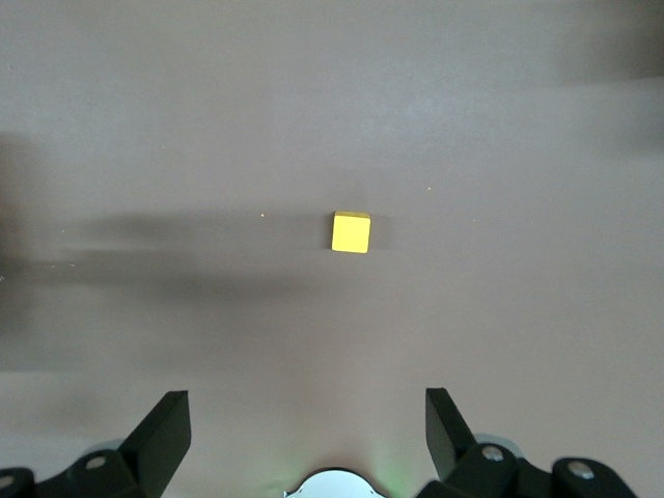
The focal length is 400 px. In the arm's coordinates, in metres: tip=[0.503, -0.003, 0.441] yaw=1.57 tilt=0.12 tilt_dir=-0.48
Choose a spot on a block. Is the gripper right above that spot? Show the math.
Block: at (351, 230)
Where the gripper would land: (340, 229)
Gap right in the picture ≈ 0.015 m
Gap up in the picture ≈ -0.002 m
Picture right, in the arm's axes = (cos(yaw), sin(yaw)) = (cos(1.57), sin(1.57)) = (0.001, 1.000)
Picture up, in the arm's axes = (-sin(yaw), cos(yaw)) = (-1.000, 0.001)
Move = gap right · picture right + gap up · picture up = 0.015 · (0.001, 1.000) + (-0.002) · (-1.000, 0.001) = (0.002, 0.015) m
New position = tip + move = (0.503, -0.003) + (0.002, 0.015) = (0.505, 0.012) m
Length of the move = √(0.002² + 0.015²) = 0.015 m
Lined up (within 0.02 m)? 0.015 < 0.02, so yes
